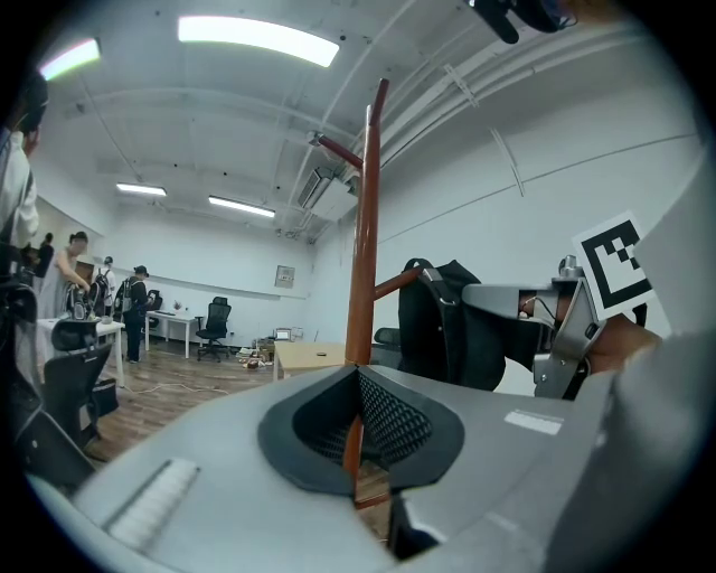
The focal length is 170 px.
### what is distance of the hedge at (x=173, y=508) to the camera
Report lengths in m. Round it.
Not in frame

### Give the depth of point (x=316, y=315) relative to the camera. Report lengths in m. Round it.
3.8

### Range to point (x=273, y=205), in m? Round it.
3.4

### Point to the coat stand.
(x=365, y=223)

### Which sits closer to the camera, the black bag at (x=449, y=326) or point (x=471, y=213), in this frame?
black bag at (x=449, y=326)

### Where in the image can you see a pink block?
Not in the image

